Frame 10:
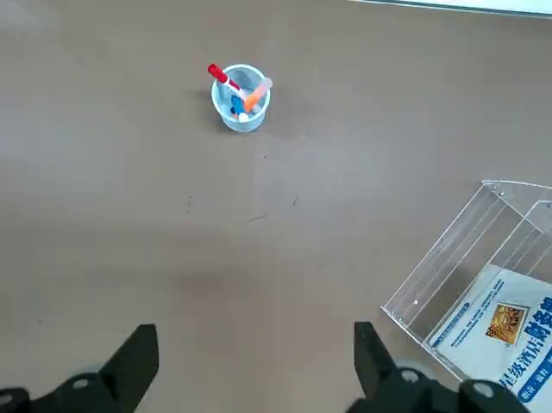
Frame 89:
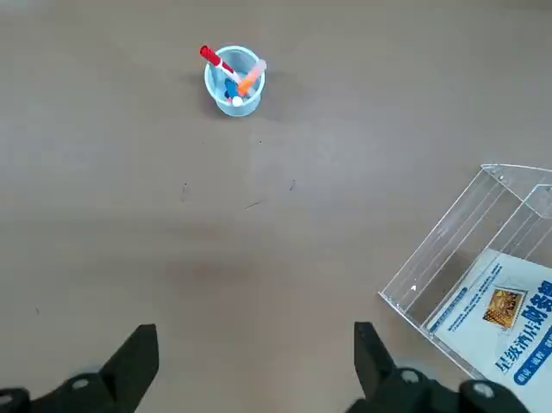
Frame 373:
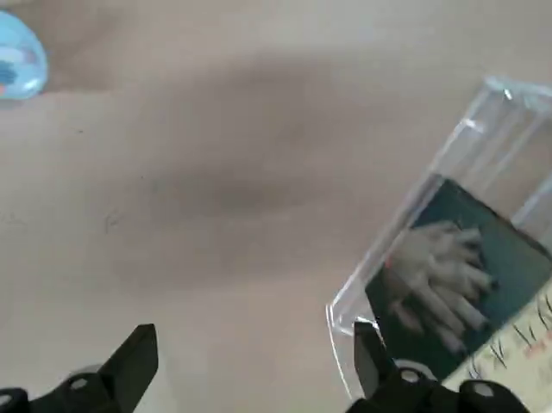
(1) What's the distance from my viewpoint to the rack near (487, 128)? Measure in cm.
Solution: 32.6 cm
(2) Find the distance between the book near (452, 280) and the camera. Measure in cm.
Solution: 28.7 cm
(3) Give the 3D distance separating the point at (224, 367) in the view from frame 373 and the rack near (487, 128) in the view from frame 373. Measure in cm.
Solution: 46.3 cm
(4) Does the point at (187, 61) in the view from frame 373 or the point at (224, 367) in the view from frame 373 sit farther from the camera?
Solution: The point at (224, 367) in the view from frame 373
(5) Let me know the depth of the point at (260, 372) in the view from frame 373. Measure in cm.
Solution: 50.0 cm
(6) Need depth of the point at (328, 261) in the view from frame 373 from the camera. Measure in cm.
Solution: 40.7 cm
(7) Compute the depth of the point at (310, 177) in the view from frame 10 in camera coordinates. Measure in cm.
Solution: 61.9 cm
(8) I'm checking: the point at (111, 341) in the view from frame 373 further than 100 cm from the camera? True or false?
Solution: False
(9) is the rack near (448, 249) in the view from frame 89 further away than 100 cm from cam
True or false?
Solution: False
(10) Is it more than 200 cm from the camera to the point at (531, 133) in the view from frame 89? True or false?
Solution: False
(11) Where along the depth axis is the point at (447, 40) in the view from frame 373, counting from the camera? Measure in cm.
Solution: 29.7 cm
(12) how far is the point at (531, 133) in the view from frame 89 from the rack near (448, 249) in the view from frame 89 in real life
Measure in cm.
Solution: 26.5 cm
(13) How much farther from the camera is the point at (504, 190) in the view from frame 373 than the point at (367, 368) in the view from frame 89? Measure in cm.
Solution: 23.6 cm
